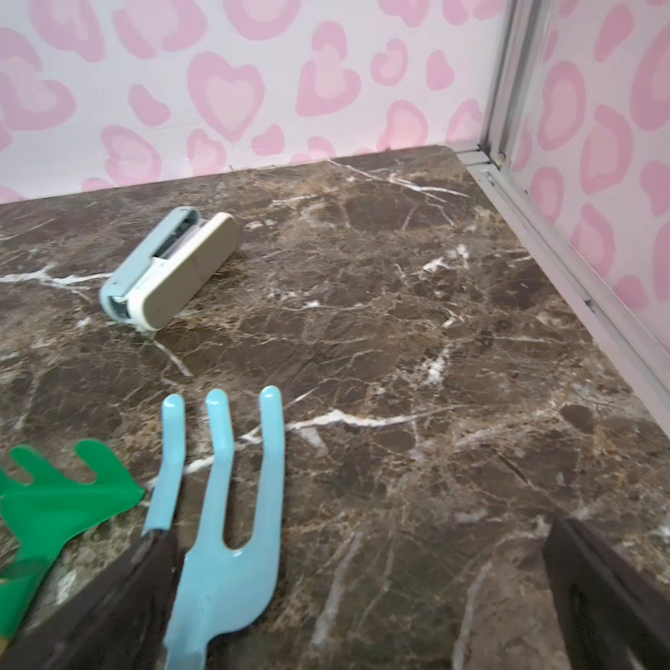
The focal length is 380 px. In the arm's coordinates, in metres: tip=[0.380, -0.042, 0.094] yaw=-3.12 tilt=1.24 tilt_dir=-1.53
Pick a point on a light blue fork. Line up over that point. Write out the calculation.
Light blue fork: at (226, 551)
Going straight down, the gripper lands at: (375, 621)
Gap right in the picture: about -0.064 m
Gap up in the picture: about 0.021 m
Picture right, in the arm's axes = (cos(yaw), sin(yaw)) = (cos(-3.12), sin(-3.12)) = (-1.000, -0.022)
Picture up, in the arm's axes = (-sin(yaw), cos(yaw)) = (0.022, -1.000)
Move = gap right * picture right + gap up * picture up = -0.064 * (-1.000, -0.022) + 0.021 * (0.022, -1.000) = (0.064, -0.020) m
Goal = tip + move = (0.380, -0.042) + (0.064, -0.020) = (0.444, -0.062) m
Distance to move = sqrt(0.064^2 + (-0.020)^2) = 0.067 m
Lined up before the move (within 0.02 m)? 0.067 >= 0.02, so no
